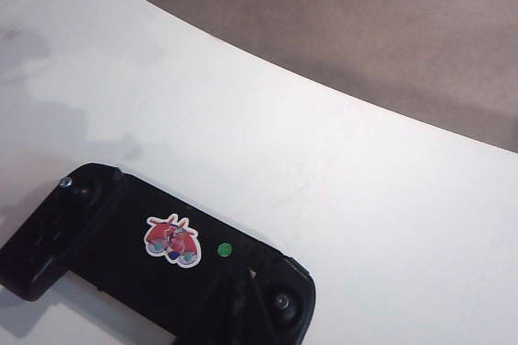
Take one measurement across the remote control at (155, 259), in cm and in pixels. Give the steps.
Actual size ≈ 21.5 cm
Opposite edges: (25, 220), (313, 307)
Apparent size = √((313 − 25)² + (307 − 220)²) = 301 px
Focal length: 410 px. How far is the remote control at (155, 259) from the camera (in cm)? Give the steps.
Distance = focal length × actual size / apparent size = 410 × 21.5 / 301 = 29.3 cm
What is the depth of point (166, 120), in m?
0.393
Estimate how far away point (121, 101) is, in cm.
40.5
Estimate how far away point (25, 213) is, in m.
0.345
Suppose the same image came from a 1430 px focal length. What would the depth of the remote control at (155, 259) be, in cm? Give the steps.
Distance = focal length × actual size / apparent size = 1430 × 21.5 / 301 = 102.1 cm
